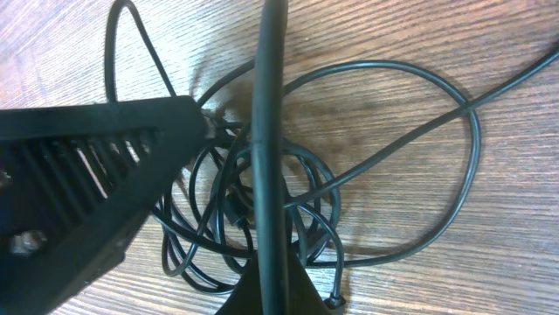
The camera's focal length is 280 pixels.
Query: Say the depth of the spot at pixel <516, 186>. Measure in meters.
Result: approximately 0.112 m
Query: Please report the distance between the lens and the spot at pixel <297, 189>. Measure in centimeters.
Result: approximately 16.1 cm
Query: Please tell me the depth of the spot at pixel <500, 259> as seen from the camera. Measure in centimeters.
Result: approximately 11.9 cm
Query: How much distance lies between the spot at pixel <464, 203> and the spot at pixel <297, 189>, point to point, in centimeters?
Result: approximately 8.0 cm
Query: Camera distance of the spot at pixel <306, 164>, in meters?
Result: approximately 0.144 m
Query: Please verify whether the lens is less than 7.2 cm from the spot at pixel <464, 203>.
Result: no
